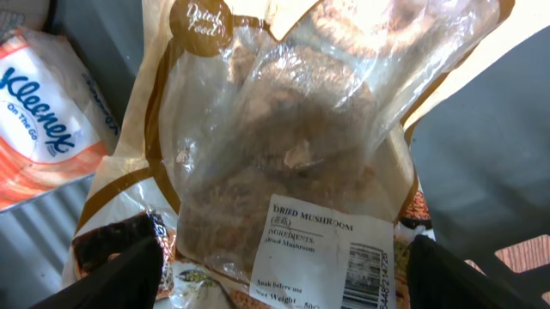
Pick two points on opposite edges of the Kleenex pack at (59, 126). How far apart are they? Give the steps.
Actual span ≈ 5.4 cm
Edges: (59, 36), (59, 185)
Span in the image = 185 - 36 = 149 px
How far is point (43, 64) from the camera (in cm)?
9.0
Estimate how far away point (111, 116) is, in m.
0.114
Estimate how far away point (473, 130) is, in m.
0.131
